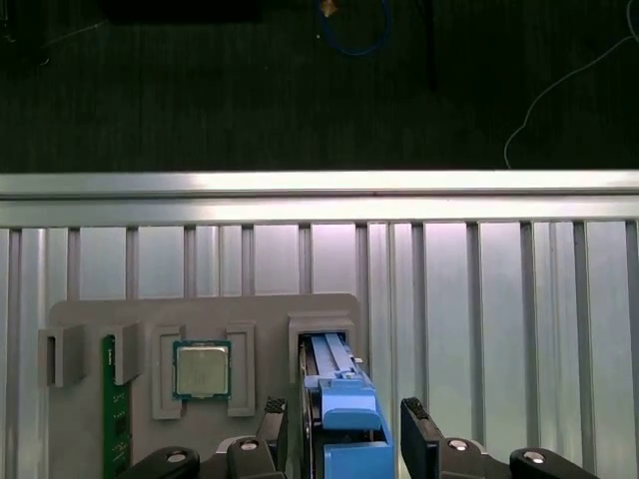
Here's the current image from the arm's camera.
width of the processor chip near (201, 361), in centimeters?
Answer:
I'd estimate 3.4 centimeters.
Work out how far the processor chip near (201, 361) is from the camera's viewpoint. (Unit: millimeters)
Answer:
I'd say 245 millimeters.
